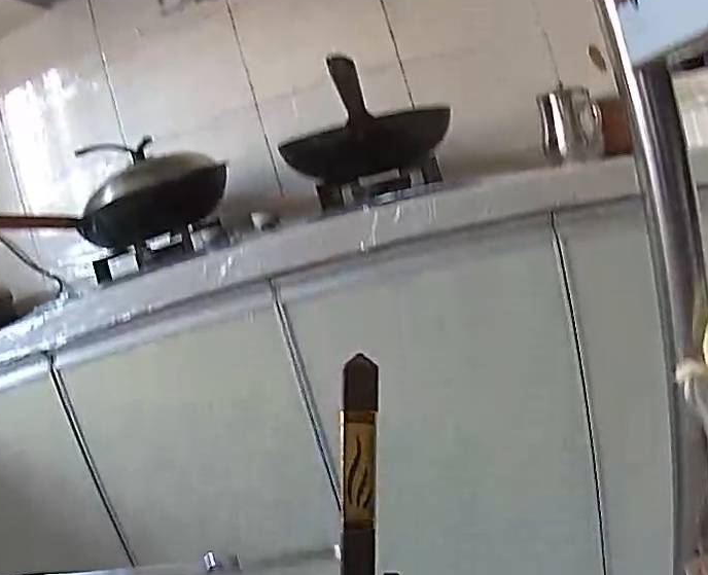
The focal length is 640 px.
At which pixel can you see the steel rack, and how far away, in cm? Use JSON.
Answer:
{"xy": [676, 227], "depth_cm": 36.7}

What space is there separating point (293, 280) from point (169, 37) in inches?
33.98

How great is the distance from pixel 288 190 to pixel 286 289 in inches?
23.05

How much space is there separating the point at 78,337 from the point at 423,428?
0.54m

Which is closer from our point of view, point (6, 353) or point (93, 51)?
point (6, 353)

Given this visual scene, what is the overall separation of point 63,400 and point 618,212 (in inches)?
34.72

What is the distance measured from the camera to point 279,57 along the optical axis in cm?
137.7

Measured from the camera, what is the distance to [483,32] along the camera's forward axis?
132.0 centimetres

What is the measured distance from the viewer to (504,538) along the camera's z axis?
90.4 centimetres

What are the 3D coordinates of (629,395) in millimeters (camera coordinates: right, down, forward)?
(398, 142, 849)

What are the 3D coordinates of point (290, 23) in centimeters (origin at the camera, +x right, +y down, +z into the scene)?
(-14.0, -61.3, 136.2)

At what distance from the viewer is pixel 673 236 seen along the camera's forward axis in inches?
14.56

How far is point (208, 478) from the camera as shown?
93.6cm

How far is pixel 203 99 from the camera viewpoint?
140.5 centimetres

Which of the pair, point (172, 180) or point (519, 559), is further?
point (172, 180)

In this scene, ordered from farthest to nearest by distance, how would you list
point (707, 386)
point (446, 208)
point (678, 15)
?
point (446, 208) → point (707, 386) → point (678, 15)

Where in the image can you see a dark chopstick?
[361,479]

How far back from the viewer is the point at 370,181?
113.2 centimetres

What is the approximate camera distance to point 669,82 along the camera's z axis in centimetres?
35.2
